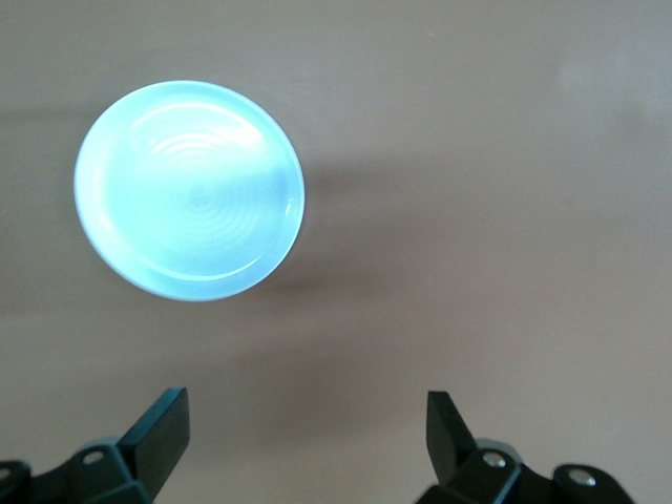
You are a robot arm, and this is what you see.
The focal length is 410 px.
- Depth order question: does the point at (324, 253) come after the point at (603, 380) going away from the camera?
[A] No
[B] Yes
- [A] No
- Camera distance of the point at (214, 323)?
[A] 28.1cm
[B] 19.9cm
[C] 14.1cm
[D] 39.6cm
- [D] 39.6cm
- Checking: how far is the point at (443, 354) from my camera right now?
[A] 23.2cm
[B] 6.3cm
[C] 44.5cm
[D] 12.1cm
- [C] 44.5cm
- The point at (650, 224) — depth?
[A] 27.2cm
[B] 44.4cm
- [B] 44.4cm
